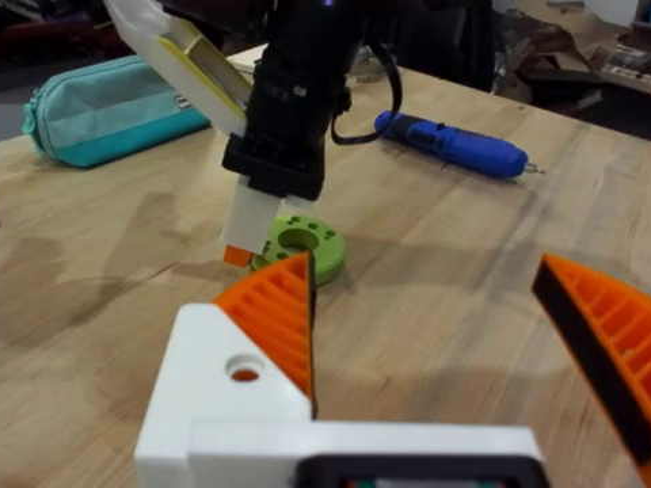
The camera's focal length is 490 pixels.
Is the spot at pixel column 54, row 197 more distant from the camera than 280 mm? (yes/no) Yes
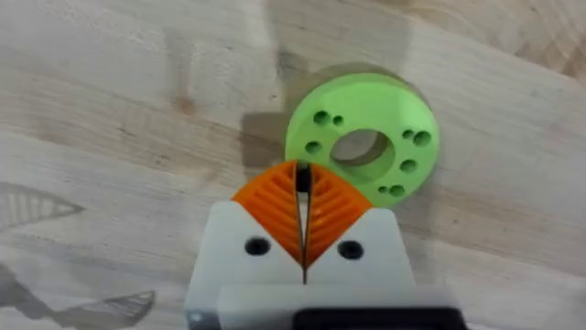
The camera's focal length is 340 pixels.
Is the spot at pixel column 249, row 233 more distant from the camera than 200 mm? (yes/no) No
